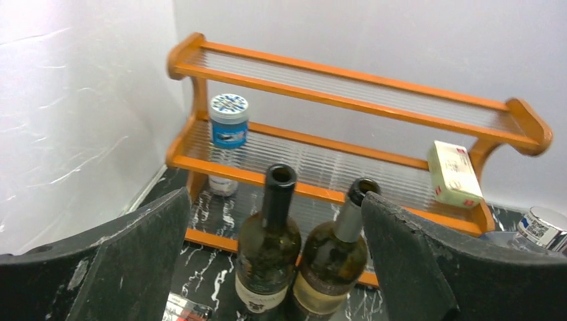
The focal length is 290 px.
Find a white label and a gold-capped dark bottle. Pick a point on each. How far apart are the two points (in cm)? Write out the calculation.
White label: pixel (259, 302), depth ≈ 36.5 cm
Gold-capped dark bottle: pixel (335, 252), depth ≈ 30.4 cm
Gap in the image plane ≈ 11.8 cm
Depth gap = 36.5 - 30.4 = 6.1 cm
Straight-line distance = √(gap in the image plane² + depth gap²) = √(11.8² + 6.1²) = 13.3 cm
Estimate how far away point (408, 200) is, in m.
0.451
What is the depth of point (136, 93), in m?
0.529
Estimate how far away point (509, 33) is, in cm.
49.4
